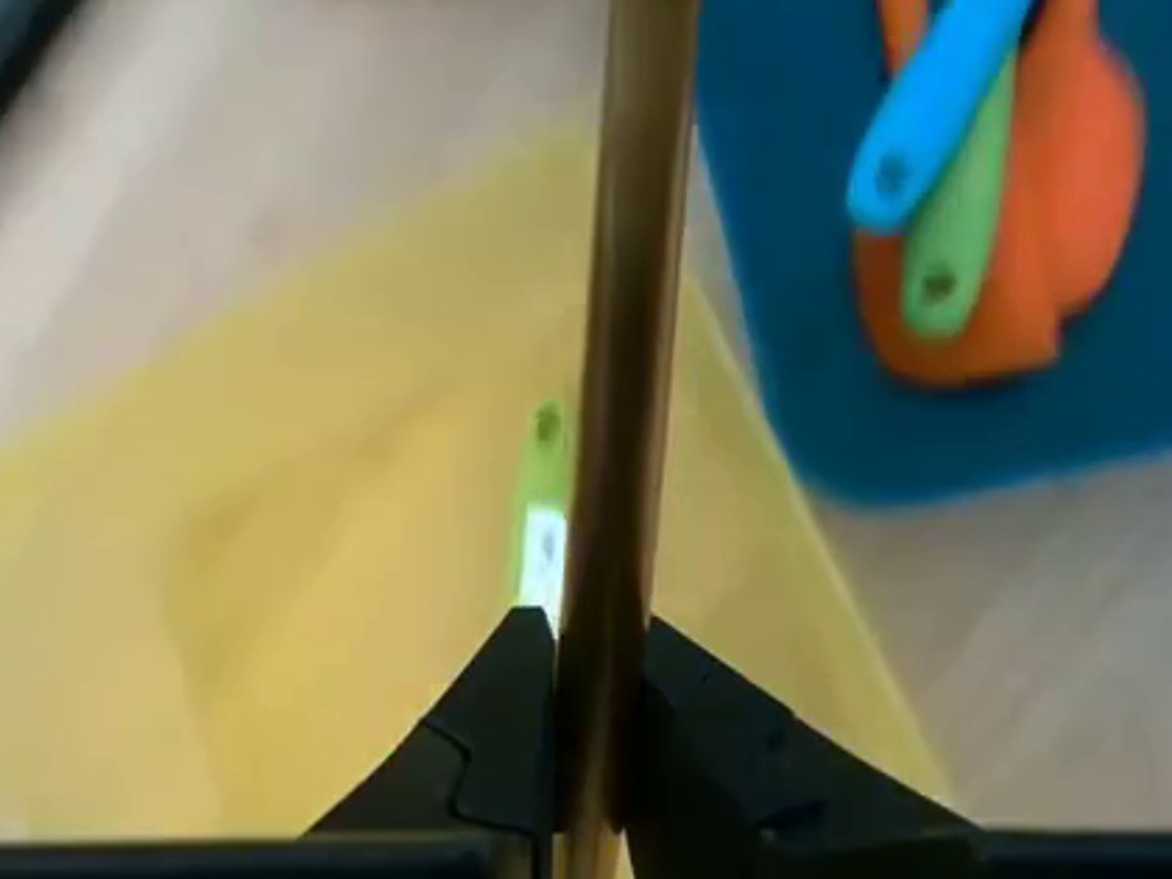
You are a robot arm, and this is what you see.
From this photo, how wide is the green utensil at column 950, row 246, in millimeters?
14 millimeters.
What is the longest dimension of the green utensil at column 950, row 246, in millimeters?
50 millimeters.
